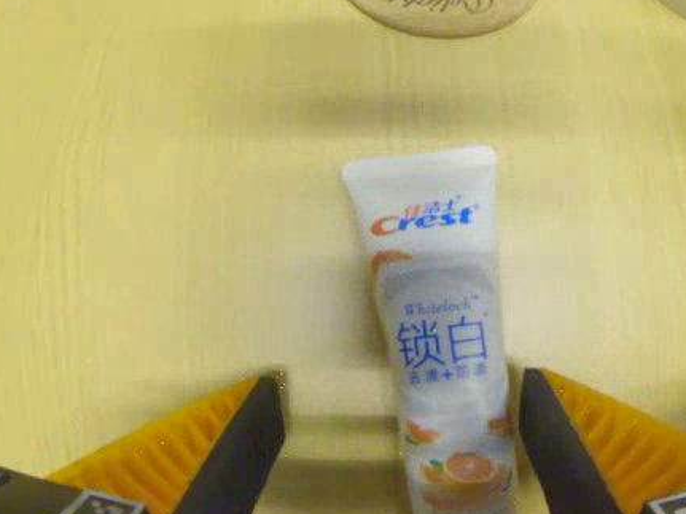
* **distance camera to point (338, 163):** 15.3 cm
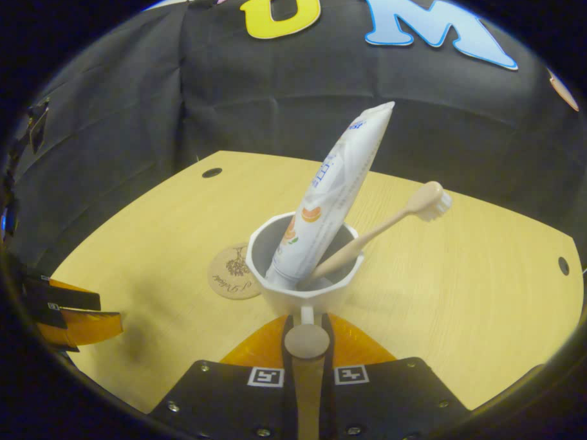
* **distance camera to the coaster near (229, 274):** 24.5 cm
